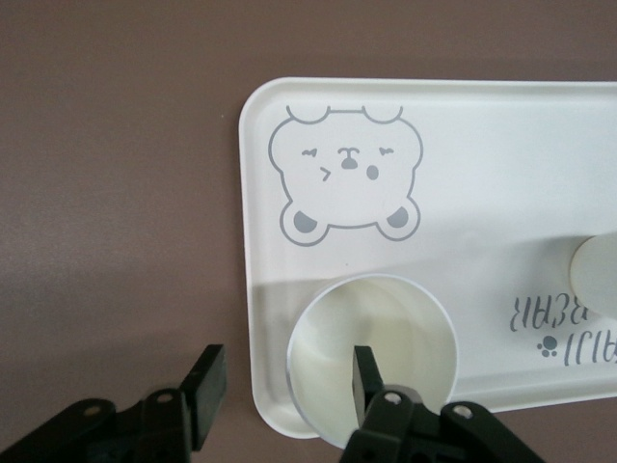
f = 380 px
From the wrist camera view, how far is the cup at [594, 260] from the fingertips (cm)? Tell me briefly.
Answer:
Approximately 22.2 centimeters.
